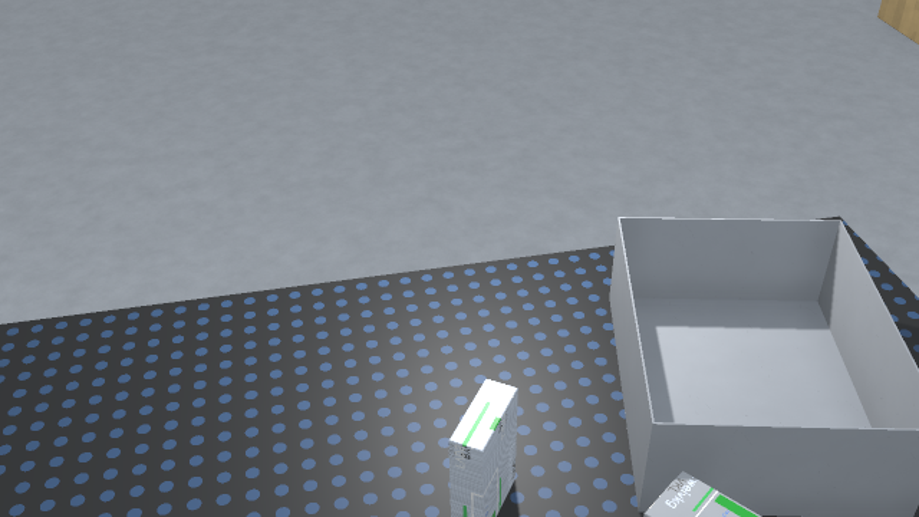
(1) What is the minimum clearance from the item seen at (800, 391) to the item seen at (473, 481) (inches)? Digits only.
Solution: 4.2
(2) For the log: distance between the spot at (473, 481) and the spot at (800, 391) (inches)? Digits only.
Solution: 14.6
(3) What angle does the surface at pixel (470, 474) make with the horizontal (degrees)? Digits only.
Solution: 90
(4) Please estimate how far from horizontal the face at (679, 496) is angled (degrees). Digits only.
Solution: 0
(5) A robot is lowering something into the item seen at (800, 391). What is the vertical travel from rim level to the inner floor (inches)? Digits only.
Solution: 4.2
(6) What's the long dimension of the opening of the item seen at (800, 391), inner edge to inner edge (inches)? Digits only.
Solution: 11.4
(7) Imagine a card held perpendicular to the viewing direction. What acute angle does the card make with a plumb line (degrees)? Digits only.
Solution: 36
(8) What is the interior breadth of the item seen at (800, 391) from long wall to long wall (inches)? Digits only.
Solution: 8.9
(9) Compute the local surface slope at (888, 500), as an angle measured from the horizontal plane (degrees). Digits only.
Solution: 90
